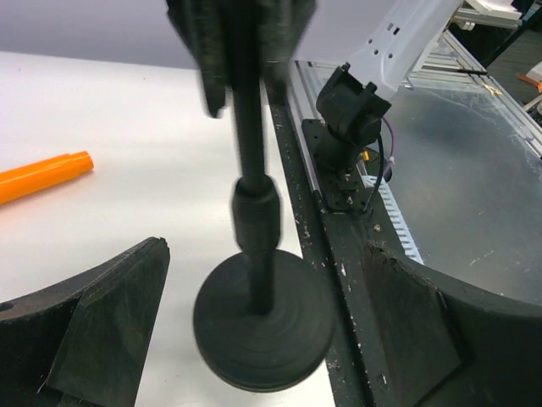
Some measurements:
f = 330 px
Euclidean distance the orange microphone at (42, 174) to the spot at pixel (439, 88) (cm): 80
distance from camera to the orange microphone at (42, 174) (cm): 39
the spot at pixel (439, 88) camera distance (cm): 77
closer to camera (the spot at pixel (41, 231) vs the spot at pixel (207, 36)): spot at pixel (207, 36)
the spot at pixel (325, 114) or the spot at pixel (235, 18) in front: spot at pixel (235, 18)
